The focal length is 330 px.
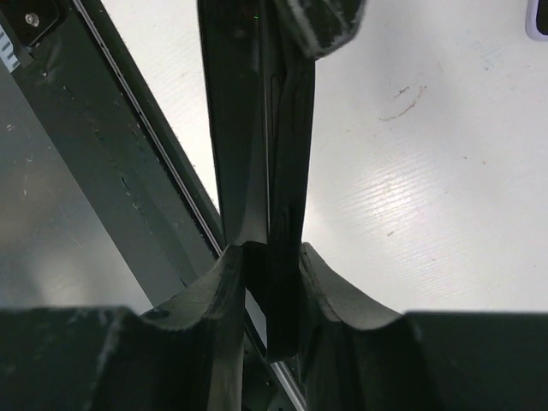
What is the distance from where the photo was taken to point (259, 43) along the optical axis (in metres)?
0.090

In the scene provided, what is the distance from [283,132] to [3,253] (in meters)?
0.601

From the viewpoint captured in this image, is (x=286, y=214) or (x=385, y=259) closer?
(x=286, y=214)

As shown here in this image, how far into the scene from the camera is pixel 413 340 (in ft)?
0.111

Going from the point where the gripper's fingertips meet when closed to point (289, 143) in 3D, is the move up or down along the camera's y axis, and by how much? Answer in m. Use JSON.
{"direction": "up", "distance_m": 0.037}

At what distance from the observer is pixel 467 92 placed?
0.292 m

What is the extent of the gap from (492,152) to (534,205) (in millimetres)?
63

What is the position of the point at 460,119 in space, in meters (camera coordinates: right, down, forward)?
(0.168, -0.080, 0.300)

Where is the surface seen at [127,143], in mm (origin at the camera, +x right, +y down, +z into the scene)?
(-177, -77, 396)

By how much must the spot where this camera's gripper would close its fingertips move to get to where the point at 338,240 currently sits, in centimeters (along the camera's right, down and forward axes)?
(7.0, 1.7, 21.3)

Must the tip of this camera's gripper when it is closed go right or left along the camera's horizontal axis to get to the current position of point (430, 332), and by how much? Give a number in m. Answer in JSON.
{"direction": "right", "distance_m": 0.017}

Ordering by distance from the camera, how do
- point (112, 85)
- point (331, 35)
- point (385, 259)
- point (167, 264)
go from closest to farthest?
point (331, 35)
point (385, 259)
point (112, 85)
point (167, 264)

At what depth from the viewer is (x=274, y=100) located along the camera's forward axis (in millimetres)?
96

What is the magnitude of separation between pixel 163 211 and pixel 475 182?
1.127ft

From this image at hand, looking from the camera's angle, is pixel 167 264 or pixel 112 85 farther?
pixel 167 264

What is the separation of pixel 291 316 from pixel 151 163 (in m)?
0.324

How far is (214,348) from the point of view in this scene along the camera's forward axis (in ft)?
0.208

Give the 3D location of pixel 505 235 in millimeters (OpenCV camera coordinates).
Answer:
(223, 27, 319)

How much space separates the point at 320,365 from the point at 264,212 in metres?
0.054

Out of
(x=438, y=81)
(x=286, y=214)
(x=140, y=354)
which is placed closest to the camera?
(x=140, y=354)

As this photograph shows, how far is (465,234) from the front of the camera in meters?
0.327

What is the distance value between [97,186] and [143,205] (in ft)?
0.227

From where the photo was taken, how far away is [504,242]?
1.052 ft

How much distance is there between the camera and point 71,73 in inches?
15.18

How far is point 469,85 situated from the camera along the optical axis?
11.41 inches

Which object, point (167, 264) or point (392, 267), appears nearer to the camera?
point (392, 267)

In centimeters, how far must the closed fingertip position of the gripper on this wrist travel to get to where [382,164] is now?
21.7
